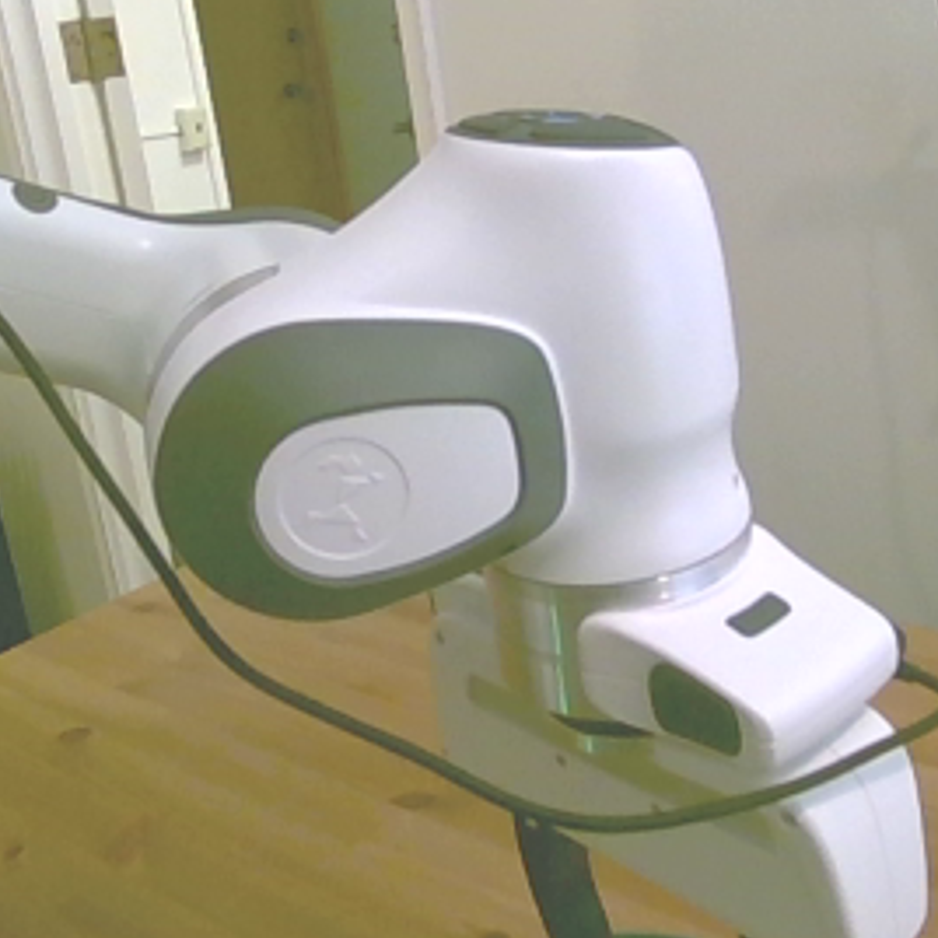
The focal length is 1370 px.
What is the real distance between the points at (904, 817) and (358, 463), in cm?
18.9
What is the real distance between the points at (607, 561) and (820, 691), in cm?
6.9
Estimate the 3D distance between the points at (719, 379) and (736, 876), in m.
0.154
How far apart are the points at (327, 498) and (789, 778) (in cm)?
15.0
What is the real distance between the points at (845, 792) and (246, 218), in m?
0.267
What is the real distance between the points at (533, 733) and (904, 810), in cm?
13.7
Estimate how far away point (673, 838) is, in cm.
43.7
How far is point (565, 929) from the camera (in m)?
0.517
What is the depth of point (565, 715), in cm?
43.8
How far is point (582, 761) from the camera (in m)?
0.462
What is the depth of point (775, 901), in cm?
40.8
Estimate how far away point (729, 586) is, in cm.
40.9
